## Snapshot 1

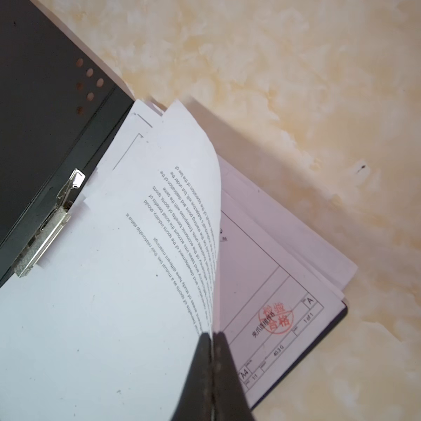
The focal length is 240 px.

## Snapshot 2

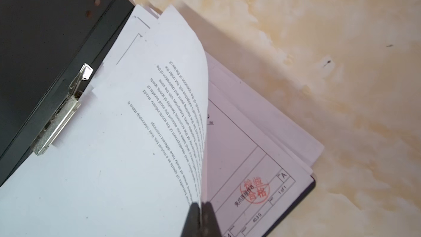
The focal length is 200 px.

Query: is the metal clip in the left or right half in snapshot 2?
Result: Left
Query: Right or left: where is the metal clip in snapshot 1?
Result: Left
